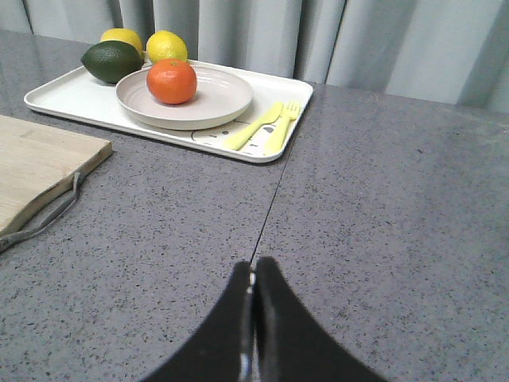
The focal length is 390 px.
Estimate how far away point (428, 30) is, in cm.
65.5
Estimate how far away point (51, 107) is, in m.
0.532
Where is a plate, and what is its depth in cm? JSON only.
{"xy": [223, 95], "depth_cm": 63.1}
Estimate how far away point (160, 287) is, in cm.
32.3
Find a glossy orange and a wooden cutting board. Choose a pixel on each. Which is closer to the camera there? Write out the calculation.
Glossy orange: pixel (172, 83), depth ~ 55.1 cm
Wooden cutting board: pixel (41, 157), depth ~ 43.3 cm
Comparison: 43.3 < 55.1
Answer: wooden cutting board
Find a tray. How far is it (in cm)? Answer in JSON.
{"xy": [75, 95], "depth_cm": 59.0}
